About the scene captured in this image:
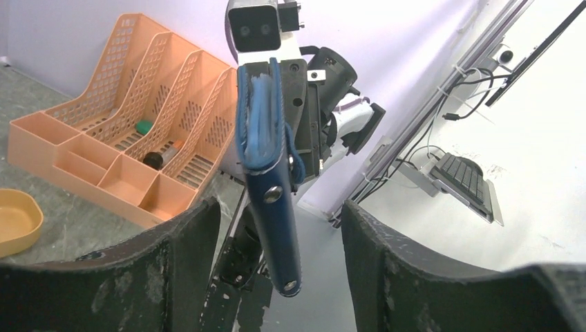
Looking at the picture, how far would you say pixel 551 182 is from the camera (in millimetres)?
1050

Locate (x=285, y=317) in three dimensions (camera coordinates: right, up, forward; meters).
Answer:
(-0.014, -0.295, 0.586)

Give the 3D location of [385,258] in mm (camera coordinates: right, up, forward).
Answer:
(25, -24, 79)

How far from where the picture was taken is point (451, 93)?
722 millimetres

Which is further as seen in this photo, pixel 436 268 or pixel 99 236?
pixel 99 236

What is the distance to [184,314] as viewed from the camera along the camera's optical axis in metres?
0.100

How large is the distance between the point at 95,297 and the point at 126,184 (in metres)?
0.629

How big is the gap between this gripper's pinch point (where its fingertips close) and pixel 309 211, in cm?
78.7

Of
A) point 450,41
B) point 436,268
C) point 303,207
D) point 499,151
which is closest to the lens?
point 436,268

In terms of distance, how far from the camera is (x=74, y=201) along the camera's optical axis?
546mm

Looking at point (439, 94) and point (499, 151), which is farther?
point (499, 151)

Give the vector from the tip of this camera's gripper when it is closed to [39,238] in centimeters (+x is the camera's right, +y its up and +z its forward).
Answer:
(-39.5, -9.4, 31.8)

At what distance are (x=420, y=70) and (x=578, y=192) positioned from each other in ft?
2.772

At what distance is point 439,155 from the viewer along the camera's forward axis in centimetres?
83.5

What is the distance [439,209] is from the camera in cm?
120.1

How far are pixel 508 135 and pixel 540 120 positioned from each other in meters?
0.088

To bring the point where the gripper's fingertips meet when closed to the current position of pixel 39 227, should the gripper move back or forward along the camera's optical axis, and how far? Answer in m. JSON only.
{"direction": "forward", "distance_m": 0.291}

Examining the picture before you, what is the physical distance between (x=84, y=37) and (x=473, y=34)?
95.2 cm

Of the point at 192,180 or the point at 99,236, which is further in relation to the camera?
the point at 192,180

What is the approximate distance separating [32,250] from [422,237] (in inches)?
50.22

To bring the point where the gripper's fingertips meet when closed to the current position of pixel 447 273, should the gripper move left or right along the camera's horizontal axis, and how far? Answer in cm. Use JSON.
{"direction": "right", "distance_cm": 3.7}

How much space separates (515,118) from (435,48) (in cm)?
42.1

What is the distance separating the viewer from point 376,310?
0.087 metres

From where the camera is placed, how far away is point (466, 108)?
0.713 m

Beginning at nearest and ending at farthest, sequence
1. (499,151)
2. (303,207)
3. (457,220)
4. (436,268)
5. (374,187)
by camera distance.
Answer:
(436,268), (374,187), (303,207), (499,151), (457,220)

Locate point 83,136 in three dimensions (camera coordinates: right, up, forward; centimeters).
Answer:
(-39.9, 6.0, 56.4)

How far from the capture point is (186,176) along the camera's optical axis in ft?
2.476
